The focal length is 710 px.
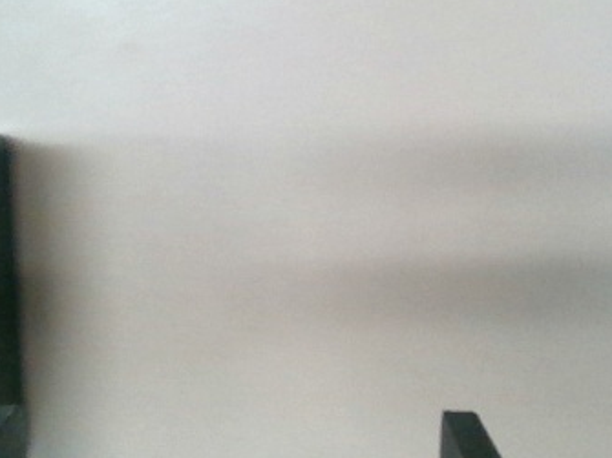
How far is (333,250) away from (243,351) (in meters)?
0.087

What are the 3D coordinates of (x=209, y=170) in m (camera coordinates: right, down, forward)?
(-0.058, -0.035, 0.423)

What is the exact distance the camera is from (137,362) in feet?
1.504

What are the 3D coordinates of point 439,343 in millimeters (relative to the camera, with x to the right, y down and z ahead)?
(81, 69, 440)

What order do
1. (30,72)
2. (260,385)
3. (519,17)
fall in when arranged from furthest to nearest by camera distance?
(260,385), (30,72), (519,17)

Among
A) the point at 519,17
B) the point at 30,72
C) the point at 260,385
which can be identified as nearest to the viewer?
the point at 519,17

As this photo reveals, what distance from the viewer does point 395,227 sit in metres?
0.423

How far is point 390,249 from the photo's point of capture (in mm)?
427

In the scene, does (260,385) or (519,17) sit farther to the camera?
(260,385)

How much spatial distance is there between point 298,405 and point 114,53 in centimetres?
24.6

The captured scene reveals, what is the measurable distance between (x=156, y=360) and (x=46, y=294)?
0.268ft

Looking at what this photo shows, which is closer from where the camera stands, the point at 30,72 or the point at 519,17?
the point at 519,17

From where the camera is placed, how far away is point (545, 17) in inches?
15.20

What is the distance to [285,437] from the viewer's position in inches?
18.25

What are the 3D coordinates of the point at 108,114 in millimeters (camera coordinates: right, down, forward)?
(-119, -69, 418)

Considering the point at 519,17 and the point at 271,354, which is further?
the point at 271,354

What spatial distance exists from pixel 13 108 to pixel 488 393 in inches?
13.36

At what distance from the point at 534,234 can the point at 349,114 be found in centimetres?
12.9

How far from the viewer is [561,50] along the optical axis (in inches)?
15.35

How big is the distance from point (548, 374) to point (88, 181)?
30.4 cm

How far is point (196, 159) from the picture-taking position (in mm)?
421

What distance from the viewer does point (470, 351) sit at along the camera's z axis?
1.441 ft

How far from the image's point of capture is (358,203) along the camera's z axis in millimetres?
421
